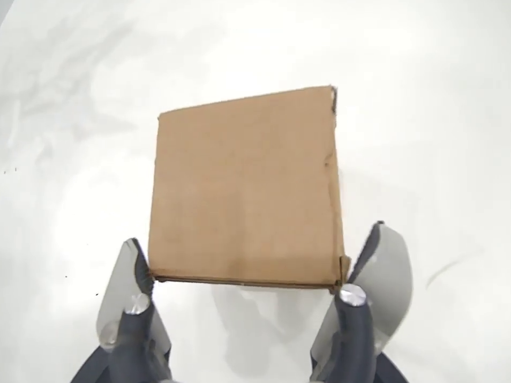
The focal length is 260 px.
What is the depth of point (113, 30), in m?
0.270
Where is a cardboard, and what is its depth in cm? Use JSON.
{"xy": [246, 198], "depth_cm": 9.9}
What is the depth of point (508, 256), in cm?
13.8
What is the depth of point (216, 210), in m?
0.100
